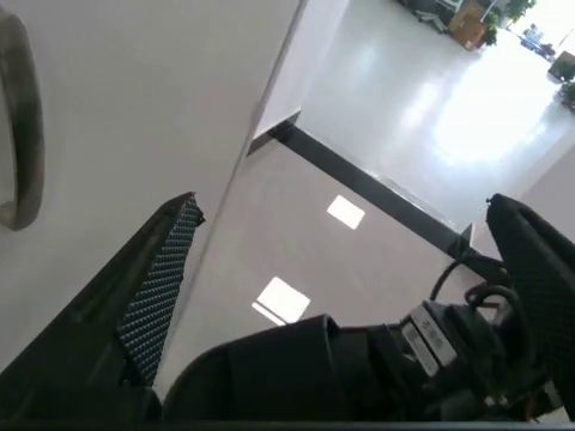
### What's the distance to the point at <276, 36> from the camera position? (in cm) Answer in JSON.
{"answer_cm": 35}

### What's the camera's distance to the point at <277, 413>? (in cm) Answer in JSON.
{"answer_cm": 26}

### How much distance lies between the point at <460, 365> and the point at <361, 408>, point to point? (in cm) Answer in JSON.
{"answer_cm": 7}

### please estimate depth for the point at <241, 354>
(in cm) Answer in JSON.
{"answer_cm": 28}

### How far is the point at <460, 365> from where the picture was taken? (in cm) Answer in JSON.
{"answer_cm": 24}

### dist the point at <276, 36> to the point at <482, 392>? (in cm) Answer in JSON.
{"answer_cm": 32}

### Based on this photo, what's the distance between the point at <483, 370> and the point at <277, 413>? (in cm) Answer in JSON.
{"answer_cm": 14}

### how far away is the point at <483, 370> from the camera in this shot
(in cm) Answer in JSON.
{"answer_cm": 24}

